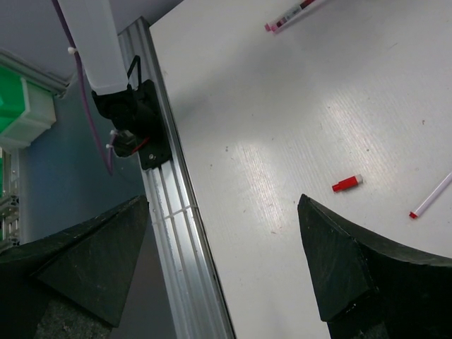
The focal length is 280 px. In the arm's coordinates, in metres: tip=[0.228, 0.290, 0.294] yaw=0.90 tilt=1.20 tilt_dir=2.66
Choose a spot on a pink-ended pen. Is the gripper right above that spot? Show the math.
Pink-ended pen: at (418, 212)
Spot straight below the gripper: (316, 230)
Error right in the image: about 0.127 m
Error up in the image: about 0.018 m
Image right, in the arm's axes = (cos(yaw), sin(yaw)) = (cos(0.90), sin(0.90)) = (0.622, 0.783)
Image up, in the arm's axes = (-sin(yaw), cos(yaw)) = (-0.783, 0.622)
Move = error right * image right + error up * image up = 0.127 * (0.622, 0.783) + 0.018 * (-0.783, 0.622) = (0.065, 0.111) m
New position = tip + move = (0.228, 0.290) + (0.065, 0.111) = (0.293, 0.401) m
Length of the move = sqrt(0.065^2 + 0.111^2) = 0.129 m
Lined up (within 0.02 m)? 0.129 >= 0.02, so no
